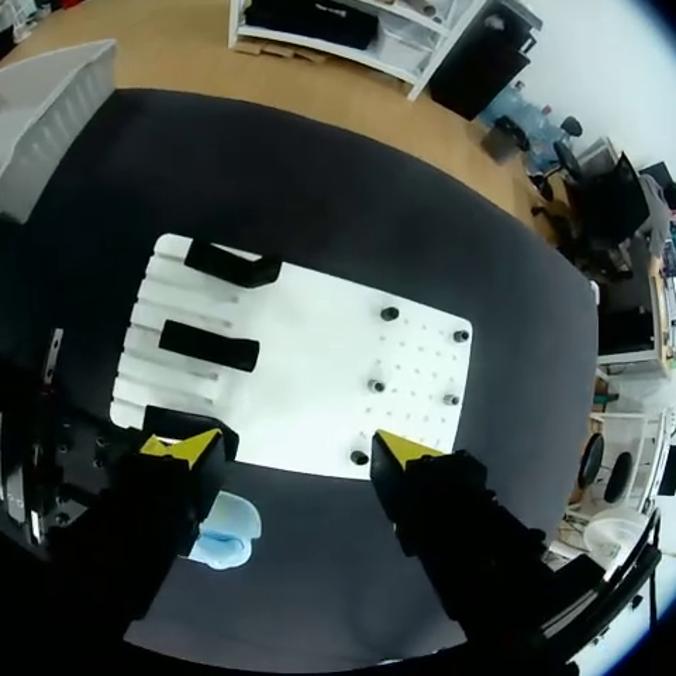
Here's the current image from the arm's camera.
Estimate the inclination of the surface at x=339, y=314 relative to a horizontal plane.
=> 1°.
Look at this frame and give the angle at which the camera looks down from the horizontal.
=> 71°.
